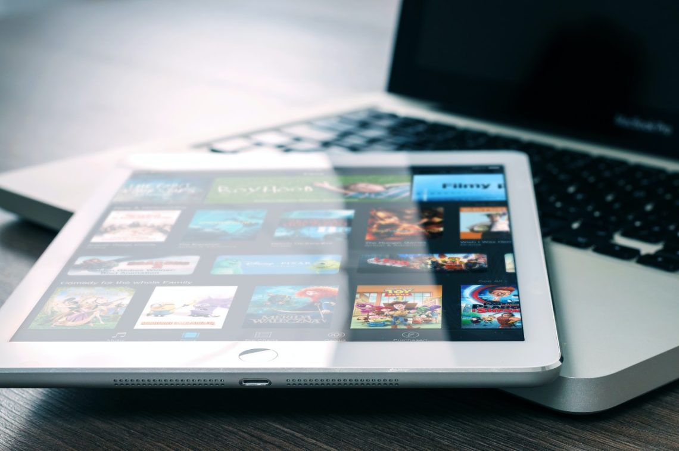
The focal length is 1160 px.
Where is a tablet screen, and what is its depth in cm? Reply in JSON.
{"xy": [293, 260], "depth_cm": 37.7}
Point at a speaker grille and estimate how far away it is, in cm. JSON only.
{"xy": [169, 382], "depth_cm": 33.4}
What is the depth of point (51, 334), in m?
0.35
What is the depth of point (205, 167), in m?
0.44
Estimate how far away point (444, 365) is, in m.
0.33
